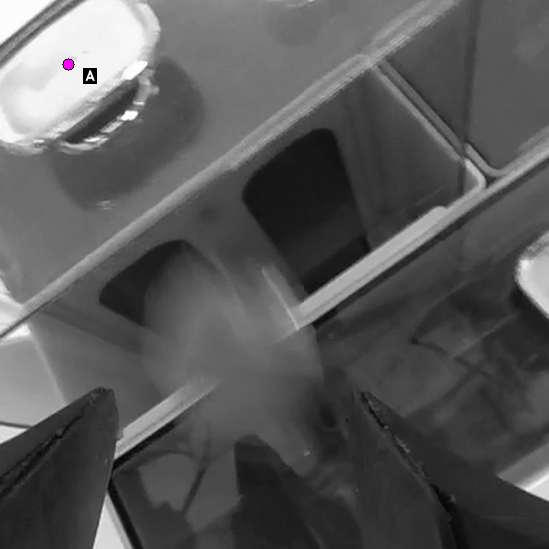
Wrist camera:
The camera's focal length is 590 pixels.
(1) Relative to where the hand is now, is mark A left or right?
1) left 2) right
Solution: 1
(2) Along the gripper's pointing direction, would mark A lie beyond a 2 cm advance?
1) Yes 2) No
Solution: 1
